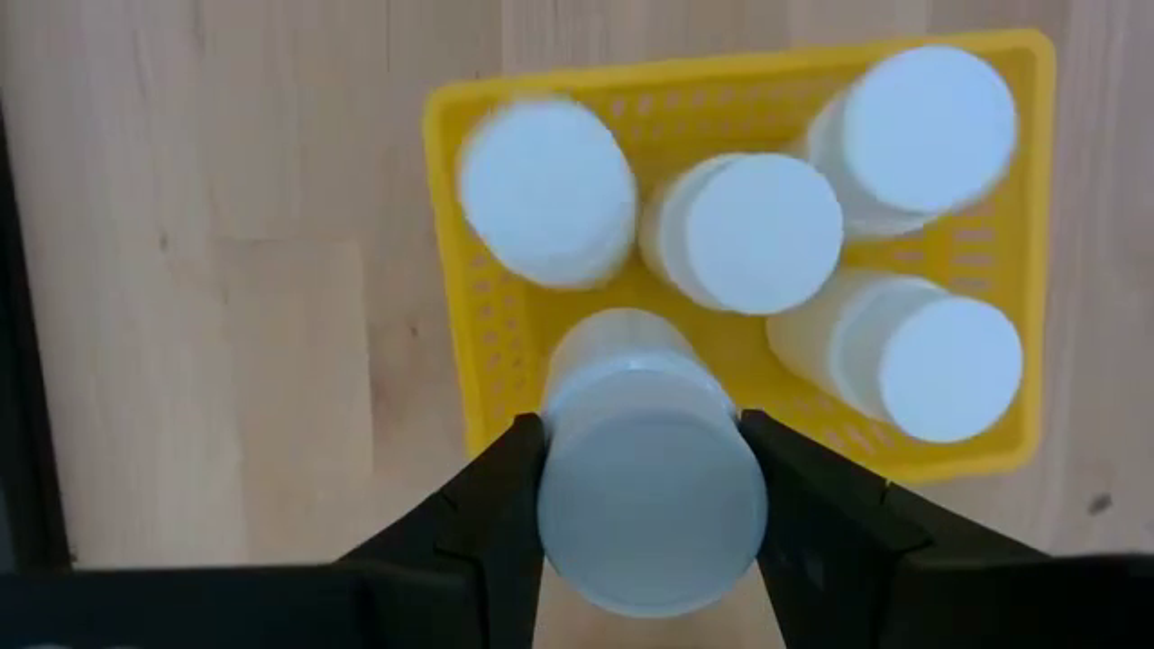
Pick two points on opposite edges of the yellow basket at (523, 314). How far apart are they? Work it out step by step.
Real size ≈ 14.7 cm
Opposite edges: (450, 302), (1046, 247)
Apparent size = √((1046 − 450)² + (302 − 247)²) = 599 px
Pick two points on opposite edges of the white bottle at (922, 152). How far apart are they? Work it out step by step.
Real size ≈ 3.7 cm
Opposite edges: (874, 67), (955, 210)
Apparent size = √((955 − 874)² + (210 − 67)²) = 164 px
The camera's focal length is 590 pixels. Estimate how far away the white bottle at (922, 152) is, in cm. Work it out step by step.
Depth = focal length × real size ÷ apparent size = 590 × 3.7 ÷ 164 = 13.3 cm
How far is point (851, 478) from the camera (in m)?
0.08
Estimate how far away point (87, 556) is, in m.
0.21
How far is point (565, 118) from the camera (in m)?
0.12
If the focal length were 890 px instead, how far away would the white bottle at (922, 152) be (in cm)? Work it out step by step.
Depth = focal length × real size ÷ apparent size = 890 × 3.7 ÷ 164 = 20.1 cm
